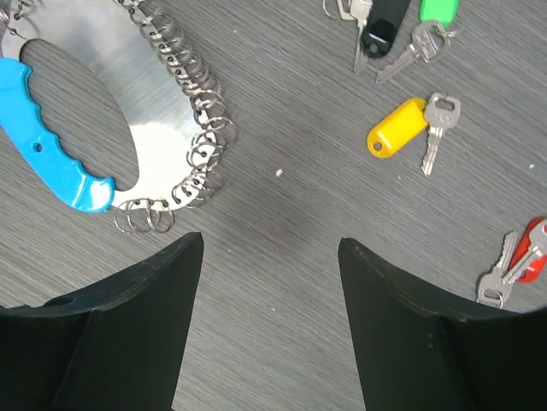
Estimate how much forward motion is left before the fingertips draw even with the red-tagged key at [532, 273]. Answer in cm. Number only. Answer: 3.1
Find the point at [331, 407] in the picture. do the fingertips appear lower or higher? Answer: higher
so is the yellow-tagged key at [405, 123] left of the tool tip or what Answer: no
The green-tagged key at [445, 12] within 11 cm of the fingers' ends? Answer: no
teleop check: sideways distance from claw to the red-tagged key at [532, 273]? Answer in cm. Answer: right by 18.3
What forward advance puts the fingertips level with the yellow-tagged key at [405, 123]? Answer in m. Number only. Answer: 0.099
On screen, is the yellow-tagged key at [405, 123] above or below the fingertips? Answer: above
